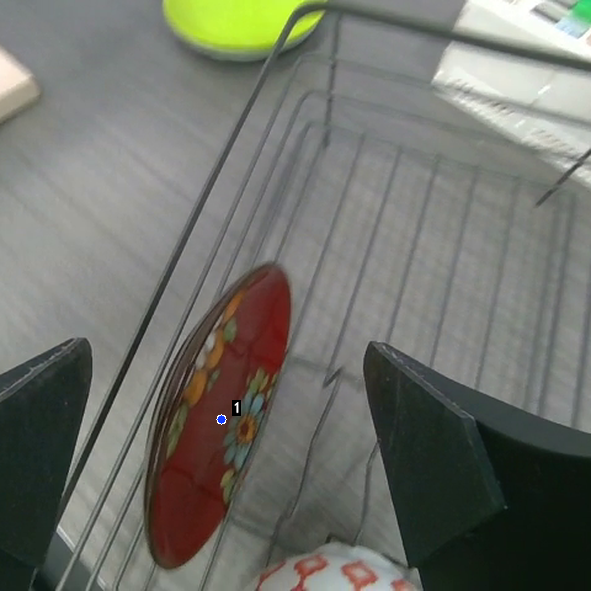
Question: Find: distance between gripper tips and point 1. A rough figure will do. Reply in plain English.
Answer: That's about 5 in.

